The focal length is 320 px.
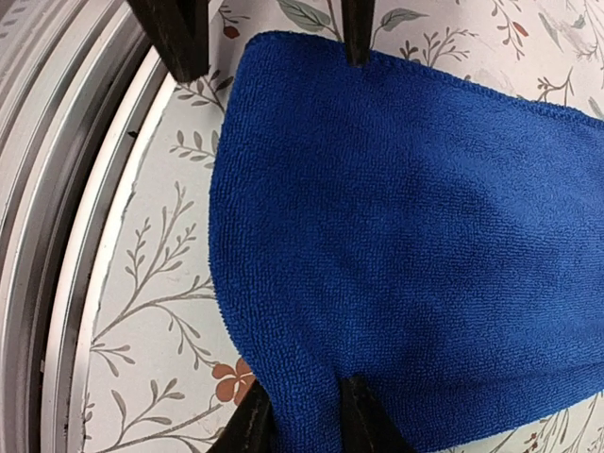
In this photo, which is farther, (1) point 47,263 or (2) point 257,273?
(1) point 47,263

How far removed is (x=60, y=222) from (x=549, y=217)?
211 millimetres

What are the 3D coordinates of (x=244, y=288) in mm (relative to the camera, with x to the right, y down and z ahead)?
(-16, 17, 84)

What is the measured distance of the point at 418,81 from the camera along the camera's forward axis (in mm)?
111

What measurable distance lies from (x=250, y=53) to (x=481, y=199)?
3.82 inches

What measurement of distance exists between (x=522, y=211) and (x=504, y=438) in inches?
3.66

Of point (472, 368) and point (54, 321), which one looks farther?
point (54, 321)

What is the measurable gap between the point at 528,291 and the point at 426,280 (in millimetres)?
43

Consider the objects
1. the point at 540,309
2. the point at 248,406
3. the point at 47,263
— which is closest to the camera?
the point at 248,406

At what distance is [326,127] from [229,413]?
0.333ft

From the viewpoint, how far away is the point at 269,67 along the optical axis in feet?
0.33

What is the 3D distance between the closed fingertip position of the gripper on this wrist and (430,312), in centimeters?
4.6

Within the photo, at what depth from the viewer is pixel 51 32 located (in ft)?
0.39

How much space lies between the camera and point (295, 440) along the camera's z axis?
0.07m

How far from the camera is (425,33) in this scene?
12.3cm

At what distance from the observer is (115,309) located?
0.10m

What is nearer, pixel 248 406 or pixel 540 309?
pixel 248 406

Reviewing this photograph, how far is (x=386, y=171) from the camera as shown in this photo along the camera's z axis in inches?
4.01

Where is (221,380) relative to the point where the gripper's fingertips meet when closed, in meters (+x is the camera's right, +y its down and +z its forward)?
(-0.029, 0.000, 0.003)

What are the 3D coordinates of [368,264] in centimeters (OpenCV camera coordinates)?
(2.0, 1.2, 9.6)

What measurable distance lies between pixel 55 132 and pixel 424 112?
15.4 cm

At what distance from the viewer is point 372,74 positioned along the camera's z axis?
0.360 feet

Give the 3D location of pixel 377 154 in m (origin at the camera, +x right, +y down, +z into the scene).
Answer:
(0.024, -0.023, 0.103)

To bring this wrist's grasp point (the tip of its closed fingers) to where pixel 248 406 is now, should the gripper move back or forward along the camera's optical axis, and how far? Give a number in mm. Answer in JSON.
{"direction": "back", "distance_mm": 23}

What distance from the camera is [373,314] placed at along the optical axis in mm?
93

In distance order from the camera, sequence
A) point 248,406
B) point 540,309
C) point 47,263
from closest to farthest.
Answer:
1. point 248,406
2. point 540,309
3. point 47,263

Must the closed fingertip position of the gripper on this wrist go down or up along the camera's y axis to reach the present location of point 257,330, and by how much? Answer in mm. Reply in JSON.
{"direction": "up", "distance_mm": 24}
